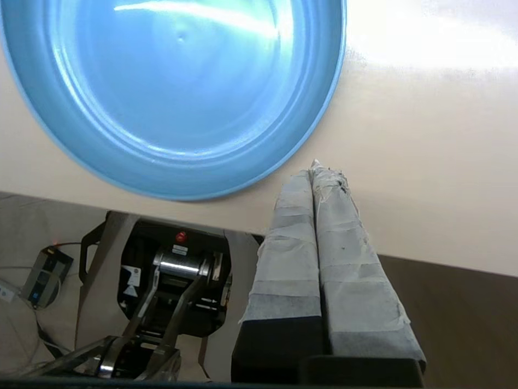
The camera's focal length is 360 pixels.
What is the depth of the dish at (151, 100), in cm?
21.6
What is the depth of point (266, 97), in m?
0.229
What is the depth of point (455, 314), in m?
0.448
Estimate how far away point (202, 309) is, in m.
1.087
